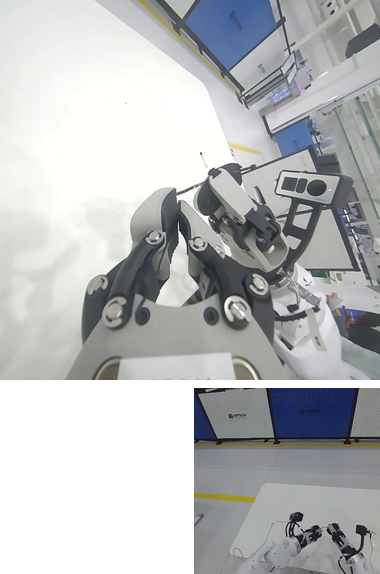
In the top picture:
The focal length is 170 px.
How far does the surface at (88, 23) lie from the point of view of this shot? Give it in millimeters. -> 287 mm
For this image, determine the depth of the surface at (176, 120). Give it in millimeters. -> 429 mm
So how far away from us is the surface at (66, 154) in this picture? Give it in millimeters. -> 195 mm
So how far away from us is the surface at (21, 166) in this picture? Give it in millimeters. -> 155 mm
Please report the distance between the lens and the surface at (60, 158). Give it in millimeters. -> 189 mm
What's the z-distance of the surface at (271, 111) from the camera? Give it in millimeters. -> 3740 mm
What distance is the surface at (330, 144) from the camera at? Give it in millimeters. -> 3750 mm
